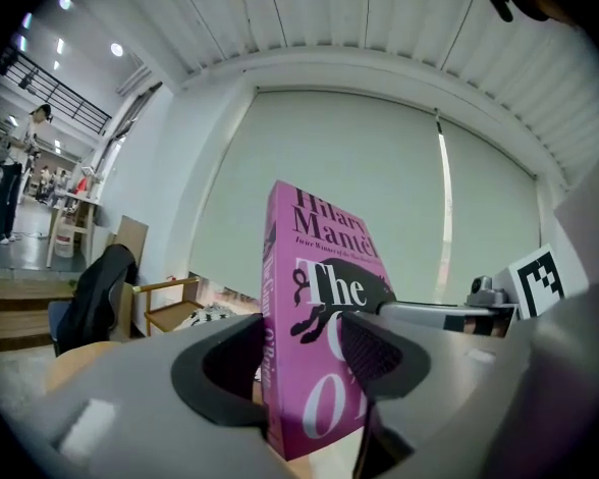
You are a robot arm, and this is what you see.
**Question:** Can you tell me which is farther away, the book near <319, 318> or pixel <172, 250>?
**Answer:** Pixel <172, 250>

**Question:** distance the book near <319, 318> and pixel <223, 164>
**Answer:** 53.3 in

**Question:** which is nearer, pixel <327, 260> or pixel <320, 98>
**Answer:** Pixel <327, 260>

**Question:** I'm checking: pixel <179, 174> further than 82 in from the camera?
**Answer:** No

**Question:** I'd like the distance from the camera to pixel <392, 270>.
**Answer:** 32.1 in

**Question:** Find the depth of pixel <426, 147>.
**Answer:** 34.0 in

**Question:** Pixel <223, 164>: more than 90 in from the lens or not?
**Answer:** No

